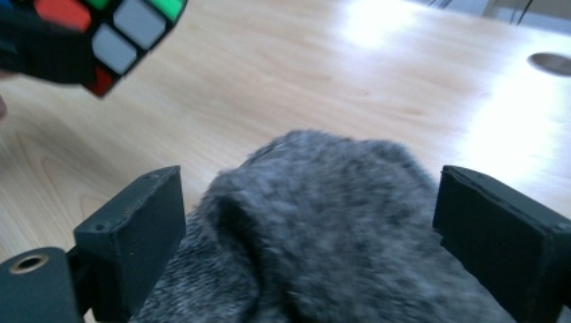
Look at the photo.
Distance of the spot at pixel (158, 100) from the lens (inches)? Number only.
10.7
Report the depth value at the spot at pixel (463, 256). (in inches) Number only.
3.2
Next, the distance between the spot at pixel (174, 63) and the spot at pixel (47, 273). (in inches) Number only.
11.8
